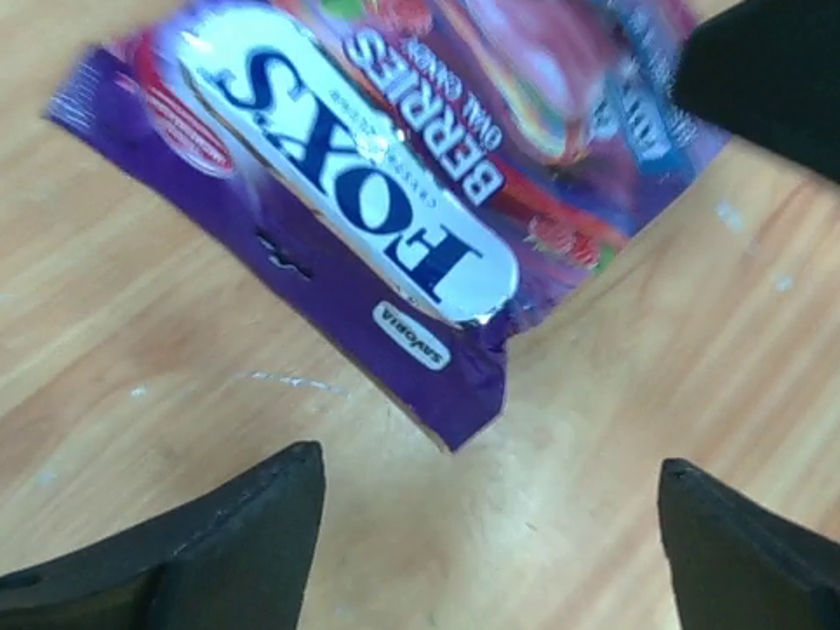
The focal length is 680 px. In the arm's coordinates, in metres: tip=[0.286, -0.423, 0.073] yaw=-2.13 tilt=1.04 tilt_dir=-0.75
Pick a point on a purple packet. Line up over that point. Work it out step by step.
Purple packet: pixel (425, 141)
Spot straight below the gripper: (432, 468)
Error right in the picture ≈ -0.013 m
Error up in the picture ≈ 0.084 m
Picture right, in the arm's axes = (cos(yaw), sin(yaw)) = (cos(-2.13), sin(-2.13)) = (-0.531, -0.848)
Picture up, in the arm's axes = (-sin(yaw), cos(yaw)) = (0.848, -0.531)
Move = error right · picture right + error up · picture up = -0.013 · (-0.531, -0.848) + 0.084 · (0.848, -0.531) = (0.078, -0.034) m
Target = tip + move = (0.286, -0.423) + (0.078, -0.034) = (0.364, -0.457) m
Distance to move = √(0.078² + (-0.034)²) = 0.085 m
Already lined up (within 0.02 m)? 0.085 ≥ 0.02, so no
